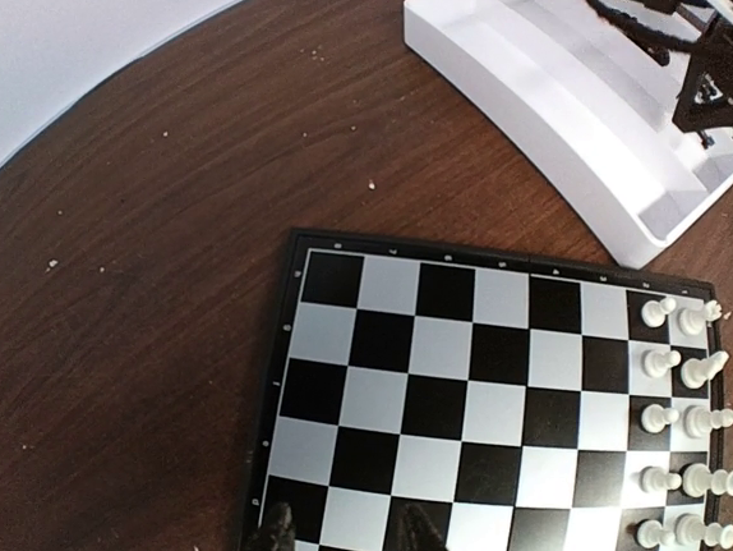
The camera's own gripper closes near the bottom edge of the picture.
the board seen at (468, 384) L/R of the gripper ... right
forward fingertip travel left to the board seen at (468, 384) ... 11 cm
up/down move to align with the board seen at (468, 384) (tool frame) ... down 4 cm
